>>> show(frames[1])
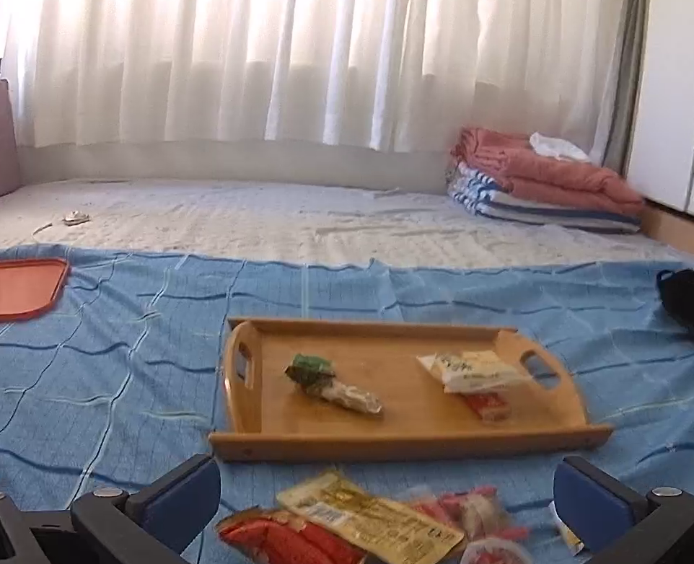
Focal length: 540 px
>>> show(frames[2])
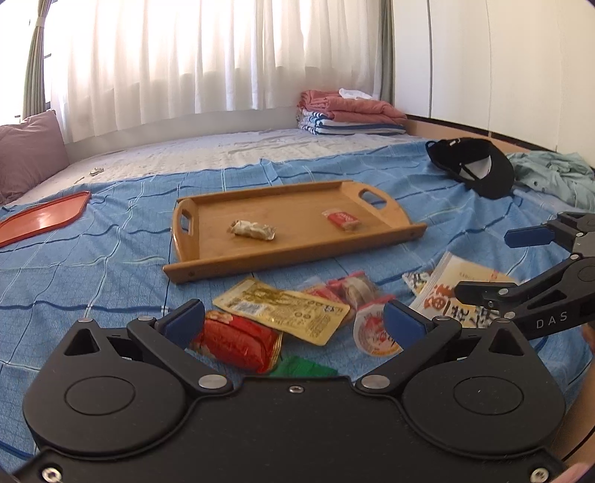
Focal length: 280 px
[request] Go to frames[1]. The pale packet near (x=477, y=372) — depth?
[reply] 53.2 cm
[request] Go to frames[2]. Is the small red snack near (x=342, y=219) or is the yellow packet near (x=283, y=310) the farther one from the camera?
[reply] The small red snack
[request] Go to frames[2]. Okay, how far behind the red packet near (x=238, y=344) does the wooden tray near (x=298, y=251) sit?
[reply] 15.2 cm
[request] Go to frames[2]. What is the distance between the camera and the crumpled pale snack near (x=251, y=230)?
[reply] 39.9 cm
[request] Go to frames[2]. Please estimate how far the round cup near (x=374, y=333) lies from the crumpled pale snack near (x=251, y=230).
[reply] 23.8 cm
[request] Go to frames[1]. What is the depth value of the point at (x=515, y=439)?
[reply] 46.3 cm
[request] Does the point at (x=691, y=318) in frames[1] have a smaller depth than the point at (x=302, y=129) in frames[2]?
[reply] Yes
